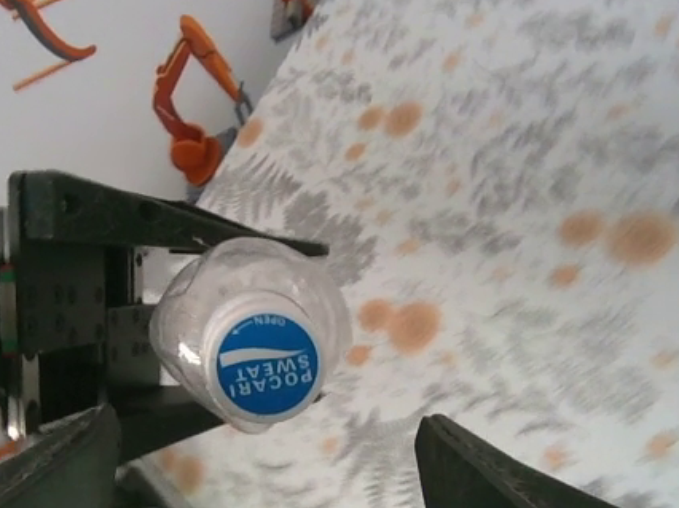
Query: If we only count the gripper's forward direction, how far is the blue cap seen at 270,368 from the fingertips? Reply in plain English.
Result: The remaining forward travel before the fingers are even with the blue cap seen at 270,368 is 9 mm.
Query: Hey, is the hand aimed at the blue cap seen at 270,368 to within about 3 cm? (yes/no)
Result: yes
